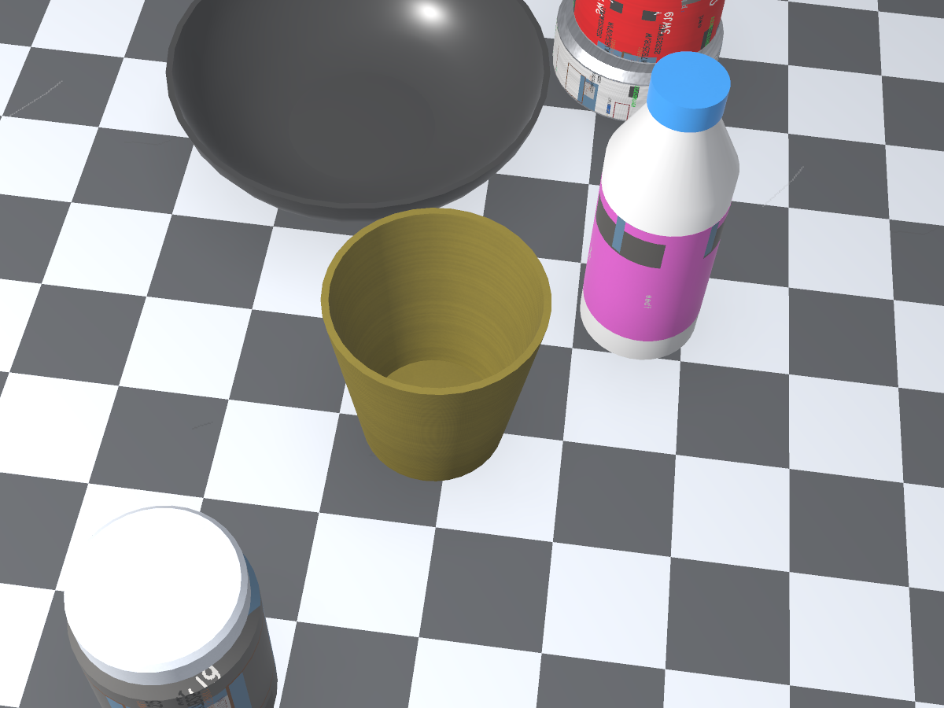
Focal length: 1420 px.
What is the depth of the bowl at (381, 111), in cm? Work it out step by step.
True span ~ 16.9 cm
Edge pixels: (174, 111), (540, 111)
Span in the image = 540 - 174 = 366 px
Depth = focal length * true span / span in the image = 1420 * 16.9 / 366 = 65.6 cm
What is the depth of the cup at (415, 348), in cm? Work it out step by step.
True span ~ 10.9 cm
Edge pixels: (373, 451), (472, 213)
Span in the image = sqrt((472 - 373)**2 + (451 - 213)**2) = 258 px
Depth = focal length * true span / span in the image = 1420 * 10.9 / 258 = 60.0 cm
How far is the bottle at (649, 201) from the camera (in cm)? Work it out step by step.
True span ~ 5.3 cm
Edge pixels: (599, 187), (724, 222)
Span in the image = sqrt((724 - 599)**2 + (222 - 187)**2) = 130 px
Depth = focal length * true span / span in the image = 1420 * 5.3 / 130 = 57.9 cm
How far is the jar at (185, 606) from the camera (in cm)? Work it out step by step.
True span ~ 6.5 cm
Edge pixels: (64, 606), (263, 606)
Span in the image = 263 - 64 = 199 px
Depth = focal length * true span / span in the image = 1420 * 6.5 / 199 = 46.4 cm
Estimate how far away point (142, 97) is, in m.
0.73
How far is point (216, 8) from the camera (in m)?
0.71
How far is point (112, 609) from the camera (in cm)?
46.4
